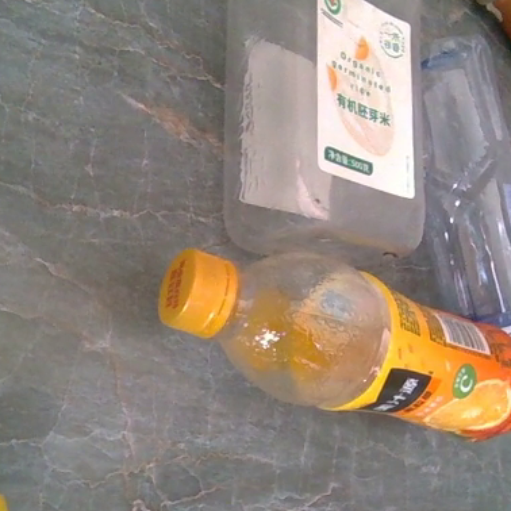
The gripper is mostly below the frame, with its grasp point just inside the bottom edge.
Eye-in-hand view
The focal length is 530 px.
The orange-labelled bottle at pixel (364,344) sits 12 centimeters from the gripper's fingertips.
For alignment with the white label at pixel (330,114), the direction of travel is right.
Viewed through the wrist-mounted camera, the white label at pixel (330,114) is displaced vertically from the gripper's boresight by 5 centimeters up.
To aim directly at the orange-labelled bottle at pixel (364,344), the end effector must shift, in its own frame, down.
